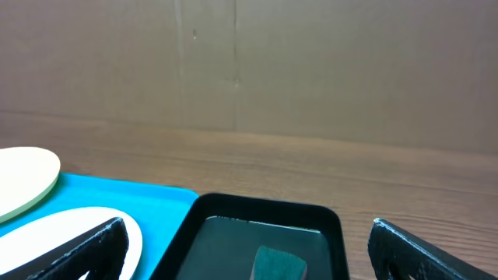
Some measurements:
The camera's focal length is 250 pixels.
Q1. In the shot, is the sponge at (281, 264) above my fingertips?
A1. no

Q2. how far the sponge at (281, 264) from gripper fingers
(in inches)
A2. 7.8

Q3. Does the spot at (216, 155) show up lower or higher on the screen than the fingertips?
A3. higher

